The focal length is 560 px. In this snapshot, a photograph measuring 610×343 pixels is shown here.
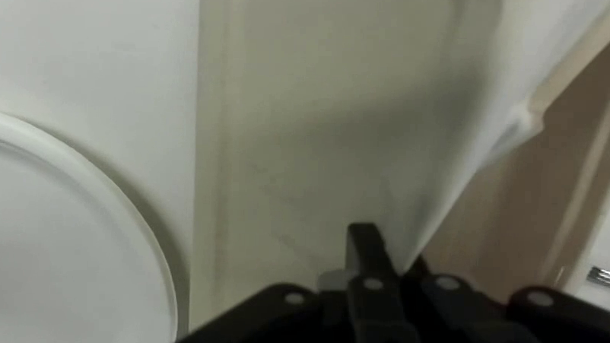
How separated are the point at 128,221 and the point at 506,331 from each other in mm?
218

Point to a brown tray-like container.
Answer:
[543, 211]

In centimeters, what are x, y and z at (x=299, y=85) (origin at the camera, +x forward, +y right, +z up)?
(16.5, -0.2, 2.5)

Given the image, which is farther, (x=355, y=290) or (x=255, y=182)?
(x=255, y=182)

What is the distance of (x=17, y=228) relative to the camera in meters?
0.305

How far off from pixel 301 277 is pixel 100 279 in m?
0.179

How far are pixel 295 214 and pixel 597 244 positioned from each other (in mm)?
200

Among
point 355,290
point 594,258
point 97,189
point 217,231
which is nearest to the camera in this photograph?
point 355,290

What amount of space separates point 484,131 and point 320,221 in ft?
0.191

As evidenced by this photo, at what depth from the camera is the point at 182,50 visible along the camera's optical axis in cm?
26.3

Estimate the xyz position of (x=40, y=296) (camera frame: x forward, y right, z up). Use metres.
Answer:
(0.324, -0.159, -0.076)

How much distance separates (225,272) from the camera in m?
0.199

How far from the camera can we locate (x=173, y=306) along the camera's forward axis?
0.310m

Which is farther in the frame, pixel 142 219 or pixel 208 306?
pixel 142 219

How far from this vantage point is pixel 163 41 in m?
0.261

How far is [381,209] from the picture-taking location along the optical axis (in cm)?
16.1

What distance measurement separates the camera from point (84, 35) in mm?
262

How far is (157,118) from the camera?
27.7 centimetres
